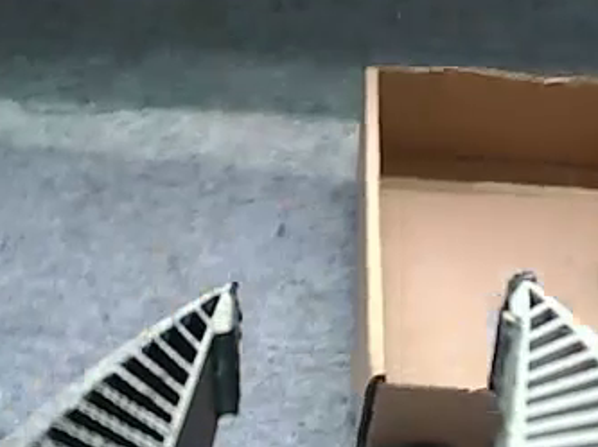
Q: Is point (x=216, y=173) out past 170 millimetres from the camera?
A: Yes
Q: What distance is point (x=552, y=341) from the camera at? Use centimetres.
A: It's 11.1 centimetres away.
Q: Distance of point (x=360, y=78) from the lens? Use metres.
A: It's about 0.415 metres away.
